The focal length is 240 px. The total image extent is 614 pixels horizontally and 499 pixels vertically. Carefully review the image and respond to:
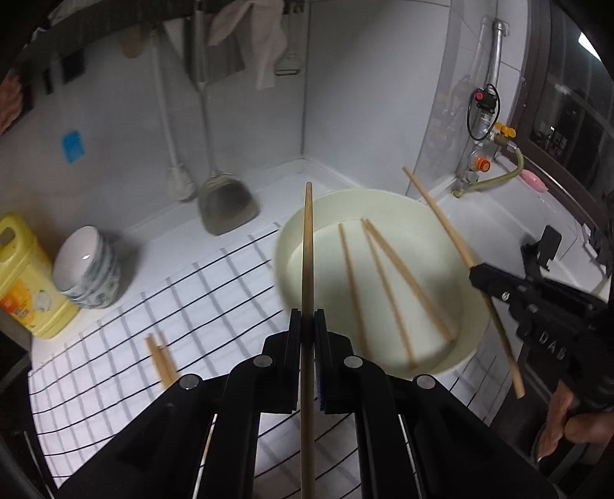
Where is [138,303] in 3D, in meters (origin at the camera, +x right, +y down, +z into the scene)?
(-0.242, 0.067, 0.269)

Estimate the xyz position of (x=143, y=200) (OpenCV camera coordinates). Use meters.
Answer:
(-0.280, -0.097, 0.325)

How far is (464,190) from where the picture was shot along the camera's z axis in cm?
48.1

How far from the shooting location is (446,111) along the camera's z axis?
0.904 ft

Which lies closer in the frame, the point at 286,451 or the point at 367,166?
the point at 286,451

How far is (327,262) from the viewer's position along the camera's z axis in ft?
1.07

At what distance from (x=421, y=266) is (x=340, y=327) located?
165mm

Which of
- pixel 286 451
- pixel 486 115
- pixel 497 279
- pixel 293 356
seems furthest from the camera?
pixel 486 115

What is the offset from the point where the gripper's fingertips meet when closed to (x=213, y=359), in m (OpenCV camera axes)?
(-0.113, 0.089, 0.119)

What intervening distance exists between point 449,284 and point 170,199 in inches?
19.10

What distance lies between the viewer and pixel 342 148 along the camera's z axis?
41.9cm

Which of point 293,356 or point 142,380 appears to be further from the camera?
point 142,380

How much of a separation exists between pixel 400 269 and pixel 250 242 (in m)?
0.23

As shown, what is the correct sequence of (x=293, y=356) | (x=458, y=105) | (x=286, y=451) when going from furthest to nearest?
(x=458, y=105), (x=286, y=451), (x=293, y=356)

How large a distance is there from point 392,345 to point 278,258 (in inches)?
6.61

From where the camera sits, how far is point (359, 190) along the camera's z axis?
0.35 metres

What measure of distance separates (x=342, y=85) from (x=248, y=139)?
0.20 meters

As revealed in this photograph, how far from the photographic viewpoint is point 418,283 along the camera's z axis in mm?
309

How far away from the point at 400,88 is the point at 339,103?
13.2 cm

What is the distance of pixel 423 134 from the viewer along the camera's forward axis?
27.9 cm

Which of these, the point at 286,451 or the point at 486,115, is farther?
the point at 486,115

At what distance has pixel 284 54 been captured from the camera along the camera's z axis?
10.26 inches

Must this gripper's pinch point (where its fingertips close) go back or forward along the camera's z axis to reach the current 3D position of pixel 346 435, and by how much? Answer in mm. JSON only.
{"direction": "forward", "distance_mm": 70}

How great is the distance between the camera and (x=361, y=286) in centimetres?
30.2

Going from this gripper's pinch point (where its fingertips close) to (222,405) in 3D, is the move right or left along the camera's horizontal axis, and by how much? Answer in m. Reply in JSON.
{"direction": "left", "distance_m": 0.023}

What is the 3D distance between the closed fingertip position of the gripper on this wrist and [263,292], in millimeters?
197

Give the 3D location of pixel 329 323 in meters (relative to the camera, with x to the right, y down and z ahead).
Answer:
(0.027, 0.077, 0.268)
